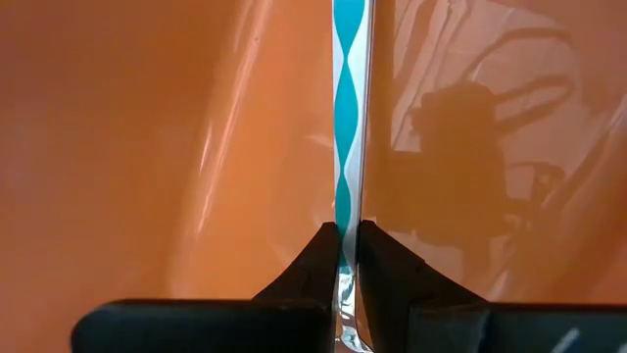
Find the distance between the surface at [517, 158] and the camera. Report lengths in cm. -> 11.2cm.
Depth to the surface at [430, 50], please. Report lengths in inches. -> 4.6in.
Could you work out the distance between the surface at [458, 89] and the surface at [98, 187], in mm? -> 144mm.
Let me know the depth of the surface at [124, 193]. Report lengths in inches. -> 5.4in.
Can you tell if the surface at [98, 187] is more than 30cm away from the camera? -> No.
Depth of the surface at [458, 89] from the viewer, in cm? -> 11.5cm.
